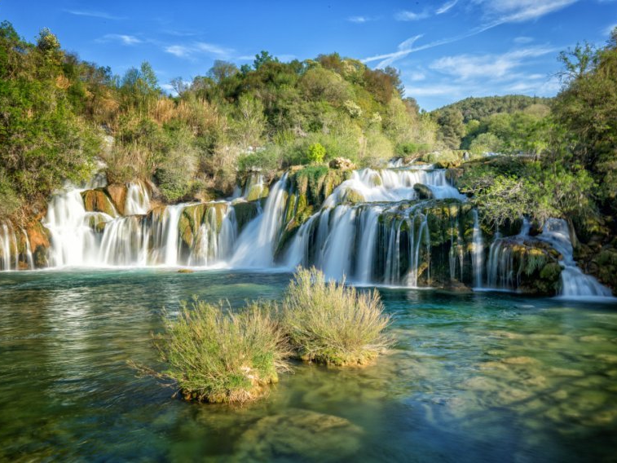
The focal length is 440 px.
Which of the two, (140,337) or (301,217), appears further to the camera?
(301,217)

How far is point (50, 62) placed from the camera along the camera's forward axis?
118ft

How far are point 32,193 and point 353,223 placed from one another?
1925cm

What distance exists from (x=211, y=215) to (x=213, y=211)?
0.27 meters

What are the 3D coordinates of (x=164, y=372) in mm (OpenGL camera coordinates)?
(-1978, -1928, -6079)

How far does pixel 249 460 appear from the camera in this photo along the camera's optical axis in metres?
4.70

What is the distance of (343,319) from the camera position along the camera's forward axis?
7333 millimetres

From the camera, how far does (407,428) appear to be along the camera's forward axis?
5406 millimetres

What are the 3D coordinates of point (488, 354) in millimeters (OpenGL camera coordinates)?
(3326, -2278, -8095)

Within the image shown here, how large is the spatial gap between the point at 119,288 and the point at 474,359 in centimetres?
1366

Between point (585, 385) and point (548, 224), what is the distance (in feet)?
35.2

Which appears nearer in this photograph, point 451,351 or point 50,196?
point 451,351

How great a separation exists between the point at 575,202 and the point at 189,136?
2970cm

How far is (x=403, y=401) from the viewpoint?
6131 mm

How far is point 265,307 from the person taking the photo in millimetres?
9240

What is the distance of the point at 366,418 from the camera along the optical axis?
5.62 m

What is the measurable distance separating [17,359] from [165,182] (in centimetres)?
2496

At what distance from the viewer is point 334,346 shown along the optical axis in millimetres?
7487

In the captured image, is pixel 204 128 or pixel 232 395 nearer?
pixel 232 395

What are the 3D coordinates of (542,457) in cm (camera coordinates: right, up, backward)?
(252, -243, -471)

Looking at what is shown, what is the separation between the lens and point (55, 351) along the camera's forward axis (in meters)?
8.73

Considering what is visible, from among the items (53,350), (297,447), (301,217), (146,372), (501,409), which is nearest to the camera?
(297,447)

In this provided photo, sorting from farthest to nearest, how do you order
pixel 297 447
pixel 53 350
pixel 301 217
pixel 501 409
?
pixel 301 217, pixel 53 350, pixel 501 409, pixel 297 447
